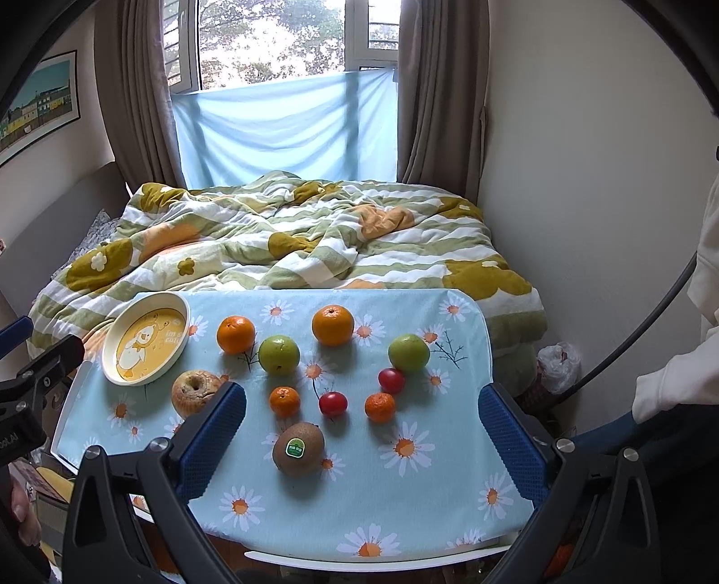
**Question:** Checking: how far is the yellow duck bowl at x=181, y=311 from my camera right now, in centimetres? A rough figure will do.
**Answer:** Around 41 cm.

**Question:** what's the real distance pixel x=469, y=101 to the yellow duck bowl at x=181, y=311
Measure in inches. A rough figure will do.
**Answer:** roughly 57 in

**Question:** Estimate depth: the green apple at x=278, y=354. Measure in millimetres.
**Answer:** It's about 322 mm away.

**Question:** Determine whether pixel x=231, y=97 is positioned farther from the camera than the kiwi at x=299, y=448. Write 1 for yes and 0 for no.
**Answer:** 1

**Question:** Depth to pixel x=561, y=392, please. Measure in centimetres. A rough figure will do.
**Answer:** Estimated at 60 cm.

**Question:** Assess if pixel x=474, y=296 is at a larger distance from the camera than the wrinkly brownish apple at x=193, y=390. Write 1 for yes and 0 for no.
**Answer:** 1

